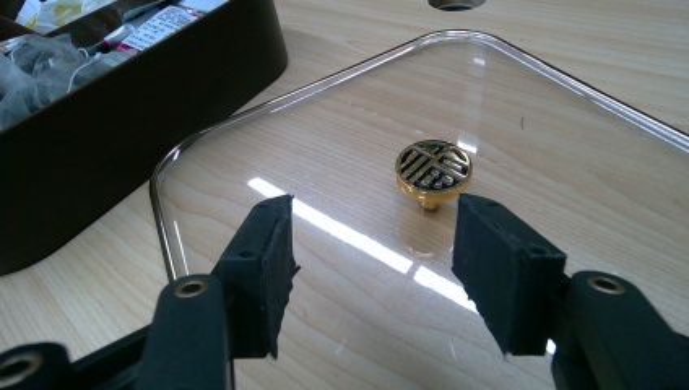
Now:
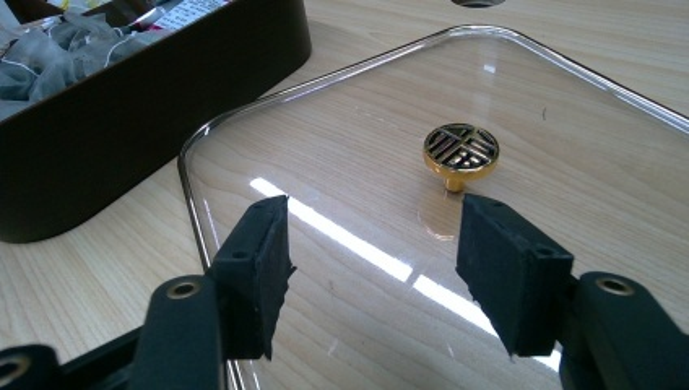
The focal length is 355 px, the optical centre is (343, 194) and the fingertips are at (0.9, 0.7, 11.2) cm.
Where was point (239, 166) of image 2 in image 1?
[212, 187]
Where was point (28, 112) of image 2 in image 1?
out of view
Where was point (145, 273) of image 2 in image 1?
[115, 306]
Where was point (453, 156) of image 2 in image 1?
[425, 176]
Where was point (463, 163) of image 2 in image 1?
[435, 183]
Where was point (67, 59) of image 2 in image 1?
[31, 83]
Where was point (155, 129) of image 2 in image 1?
[123, 153]
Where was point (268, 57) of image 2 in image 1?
[242, 72]
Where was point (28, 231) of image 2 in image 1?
out of view
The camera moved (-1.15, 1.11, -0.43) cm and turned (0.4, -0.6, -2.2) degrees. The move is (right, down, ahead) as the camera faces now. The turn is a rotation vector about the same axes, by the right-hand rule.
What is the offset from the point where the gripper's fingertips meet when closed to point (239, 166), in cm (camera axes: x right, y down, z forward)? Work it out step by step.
In image 1: (212, 187)
Lens distortion: small
Without the rotation = (212, 187) rotated by (-0.4, 0.6, 2.2) degrees = (217, 185)
Shift in x = 217 - 239 = -22 px
Pixels from centre = 217 - 343 = -126 px
Depth = (focal length × move right - pixels from centre × move ahead) / shift = (355 × (-1.15) - (-126) × (-0.43)) / (-22) = (-408.25 - 54.18) / (-22) = -462.43 / (-22) = 21.0 cm
Right of the camera = (x - centre x) × depth / focal length = (239 - 343) × 21.0 / 355 = -6.2 cm
Down from the camera = (y - centre y) × depth / focal length = (166 - 194) × 21.0 / 355 = -1.7 cm
Offset = (right, down, depth) - fingertips = (-6.2, -1.7, 21.0) - (0.9, 0.7, 11.2) = (-7.1, -2.4, 9.8) cm
Between the fingers? no
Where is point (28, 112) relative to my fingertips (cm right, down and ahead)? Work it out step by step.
In image 1: out of view, so can't triangulate
Depth ≈ 15.2 cm
Right of the camera ≈ -13.7 cm
Down from the camera ≈ -3.5 cm
Offset = (right, down, depth) - fingertips = (-13.7, -3.5, 15.2) - (0.9, 0.7, 11.2) = (-14.6, -4.2, 4.0) cm
Between the fingers? no
